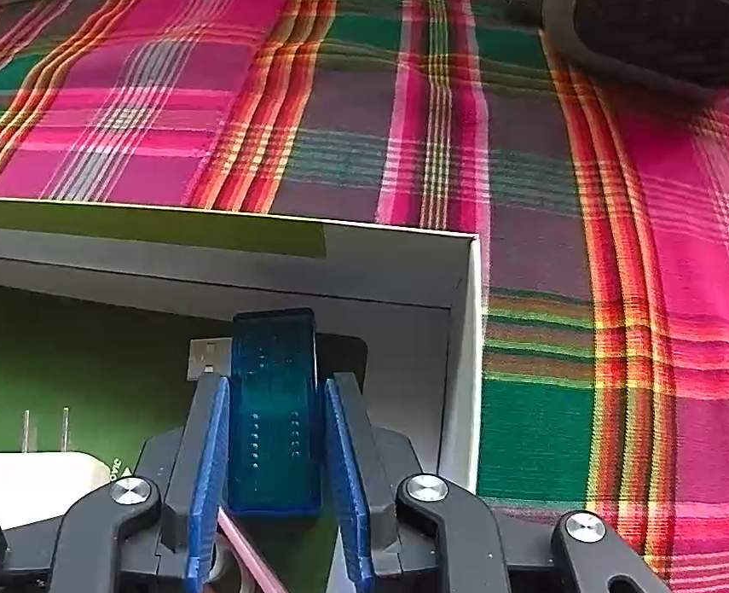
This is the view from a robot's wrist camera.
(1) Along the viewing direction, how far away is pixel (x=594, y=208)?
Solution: I'd say 18.2cm.
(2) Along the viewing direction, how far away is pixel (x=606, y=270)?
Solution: I'd say 16.8cm.
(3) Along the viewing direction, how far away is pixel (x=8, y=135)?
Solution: I'd say 20.2cm.
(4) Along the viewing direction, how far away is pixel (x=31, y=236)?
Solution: I'd say 14.5cm.
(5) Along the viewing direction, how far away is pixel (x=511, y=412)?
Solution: I'd say 14.2cm.
